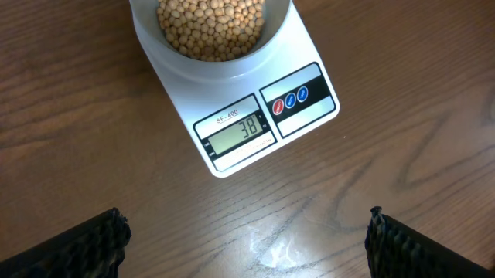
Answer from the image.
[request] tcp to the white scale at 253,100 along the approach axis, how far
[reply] Roughly 7in
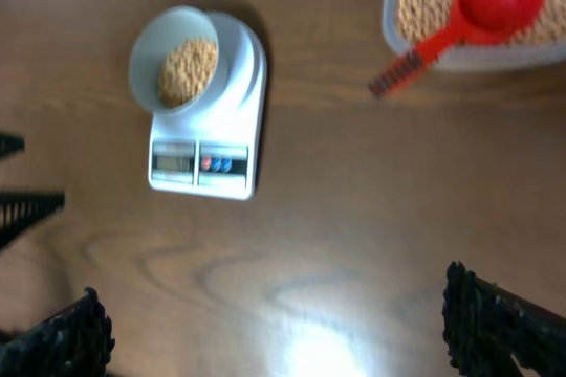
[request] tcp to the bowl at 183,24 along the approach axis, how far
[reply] Roughly 14in
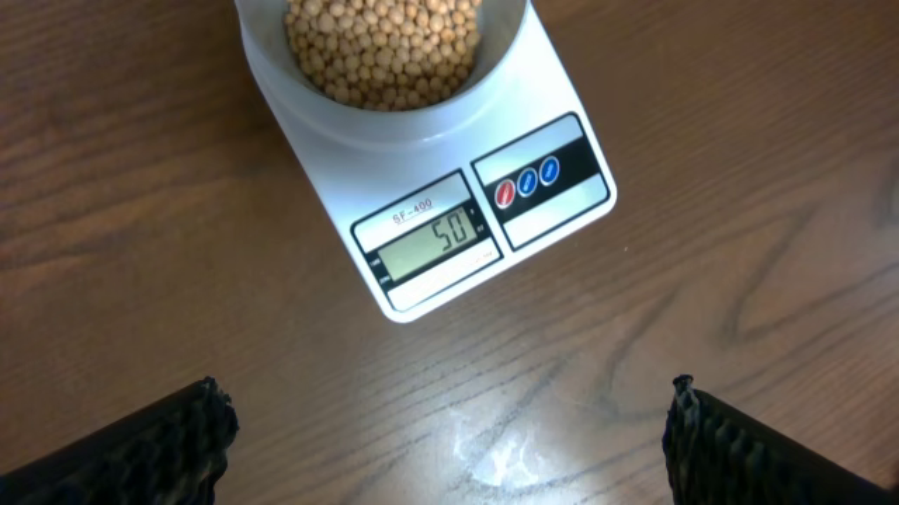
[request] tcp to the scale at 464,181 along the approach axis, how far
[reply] Roughly 7in
